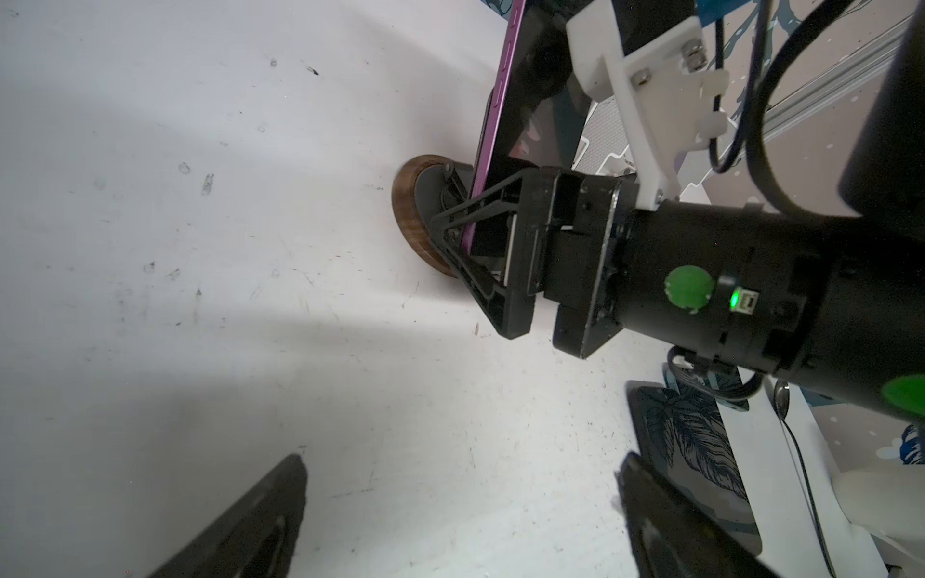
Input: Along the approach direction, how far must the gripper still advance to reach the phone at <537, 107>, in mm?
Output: 124mm
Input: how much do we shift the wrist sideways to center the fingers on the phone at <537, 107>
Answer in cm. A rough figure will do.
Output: Right 4cm
